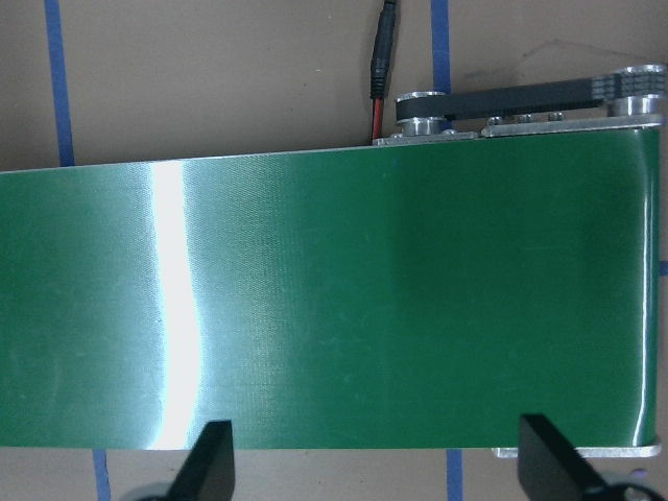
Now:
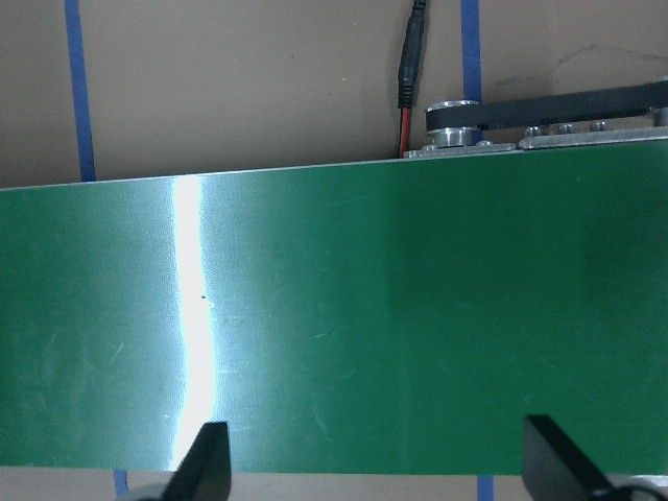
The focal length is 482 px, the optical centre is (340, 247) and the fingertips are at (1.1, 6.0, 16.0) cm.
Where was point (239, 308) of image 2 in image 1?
[225, 294]
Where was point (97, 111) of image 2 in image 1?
[76, 99]
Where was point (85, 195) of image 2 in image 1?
[64, 180]
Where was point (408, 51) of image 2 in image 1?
[380, 44]
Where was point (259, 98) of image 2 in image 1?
[236, 88]
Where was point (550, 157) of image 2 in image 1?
[510, 144]
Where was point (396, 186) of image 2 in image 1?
[371, 172]
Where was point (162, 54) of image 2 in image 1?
[141, 44]
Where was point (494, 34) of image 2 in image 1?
[462, 29]
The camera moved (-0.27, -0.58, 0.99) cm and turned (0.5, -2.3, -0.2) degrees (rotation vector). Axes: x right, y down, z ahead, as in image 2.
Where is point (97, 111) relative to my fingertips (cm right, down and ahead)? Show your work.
Match in image 1: (76, 99)
Lens distortion: small
Corrected for the turn = (76, 99) rotated by (-0.5, 2.3, 0.2) degrees = (102, 106)
Parallax in x = 102 − 97 = 5 px, too small to triangulate
Estimated depth ≈ 30.5 cm
Right of the camera = (x − centre x) × depth / focal length = (97 − 340) × 30.5 / 482 = -15.4 cm
Down from the camera = (y − centre y) × depth / focal length = (111 − 247) × 30.5 / 482 = -8.6 cm
From the fingertips = (right, down, depth) − fingertips = (-15.4, -8.6, 30.5) − (1.1, 6.0, 16.0) = (-16.5, -14.6, 14.5) cm
Between the fingers? no
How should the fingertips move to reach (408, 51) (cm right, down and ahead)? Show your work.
Match in image 1: (380, 44)
Lens distortion: small
Corrected for the turn = (380, 44) rotated by (-0.5, 2.3, 0.2) degrees = (400, 48)
Parallax in x = 400 − 408 = -8 px, too small to triangulate
Estimated depth ≈ 26.8 cm
Right of the camera = (x − centre x) × depth / focal length = (408 − 340) × 26.8 / 482 = 3.8 cm
Down from the camera = (y − centre y) × depth / focal length = (51 − 247) × 26.8 / 482 = -10.9 cm
From the fingertips = (right, down, depth) − fingertips = (3.8, -10.9, 26.8) − (1.1, 6.0, 16.0) = (2.7, -16.9, 10.8) cm
Between the fingers? no
